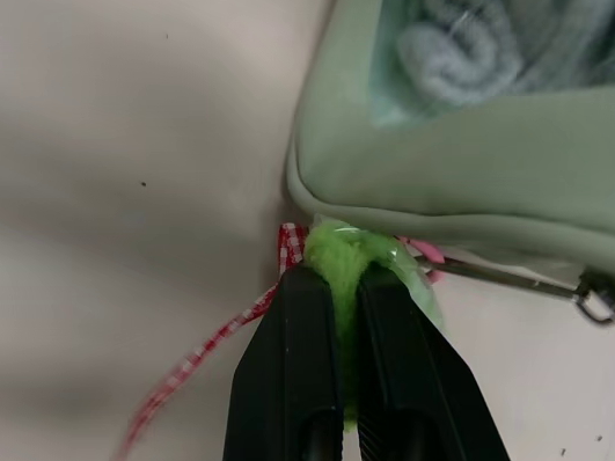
In the actual world, the green plush keychain at pixel <342, 253> is how far from the surface at <227, 144>? Use centimetres. A rough figure will do. Reply in plain English.
The green plush keychain at pixel <342, 253> and the surface at <227, 144> sit about 5 cm from each other.
Check whether the distance from the camera to the surface at <227, 144> is below 20 cm.
yes
Tell me how far it is between the surface at <218, 211> and the surface at <243, 381>. Use centimetres. A rough figure will do. Reply in plain English.
Taking depth into account, the surface at <218, 211> and the surface at <243, 381> are 6 cm apart.
How far back from the lens is the green plush keychain at pixel <342, 253>? Use centimetres. A rough figure will do. Reply in plain English.
Relative to the camera, the green plush keychain at pixel <342, 253> sits at a depth of 8 cm.
